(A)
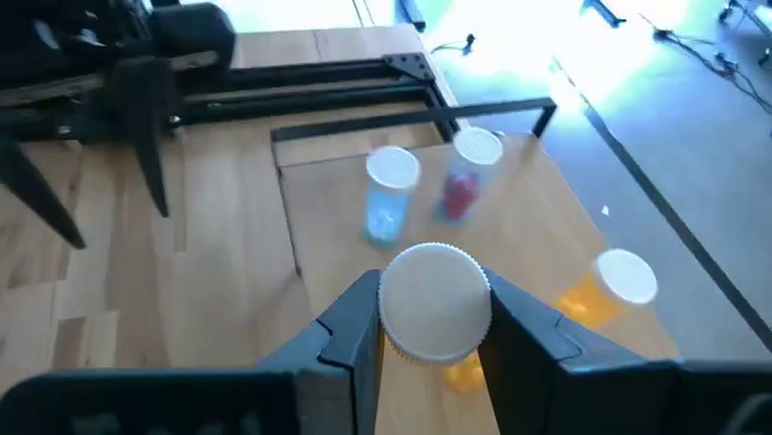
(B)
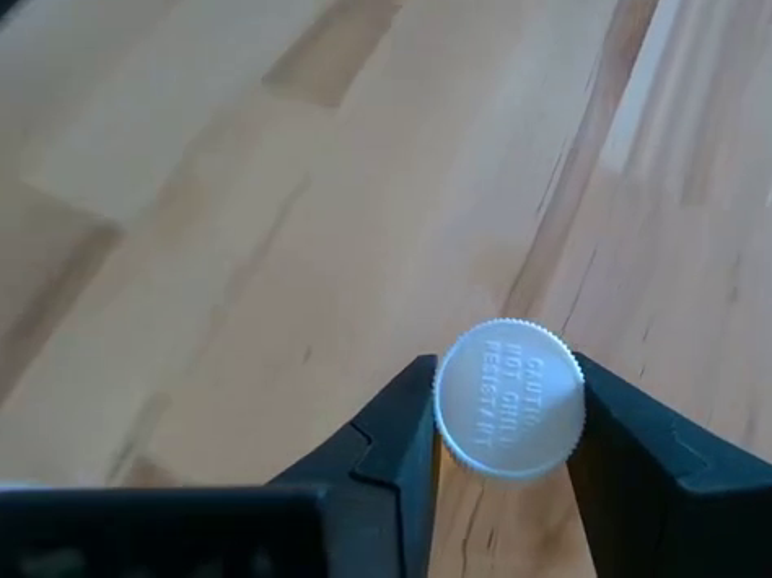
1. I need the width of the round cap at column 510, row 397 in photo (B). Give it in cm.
2.5 cm
